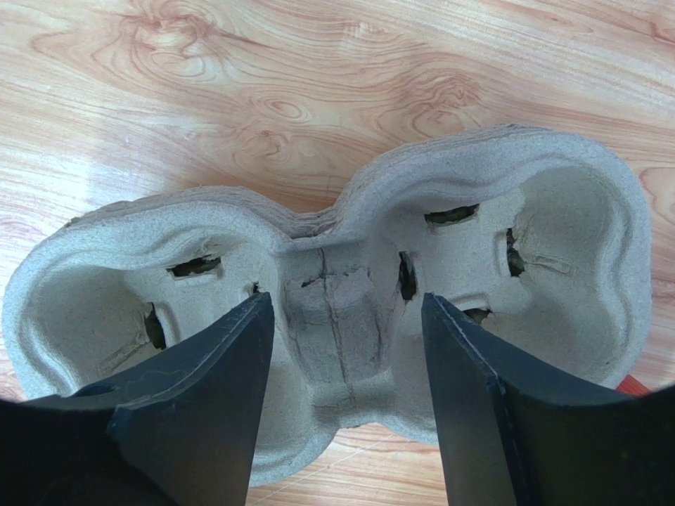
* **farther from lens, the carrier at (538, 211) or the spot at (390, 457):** The spot at (390, 457)
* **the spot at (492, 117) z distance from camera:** 20.8cm
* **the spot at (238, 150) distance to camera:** 20.7cm
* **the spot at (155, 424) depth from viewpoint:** 6.2cm
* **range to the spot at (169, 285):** 18.5cm
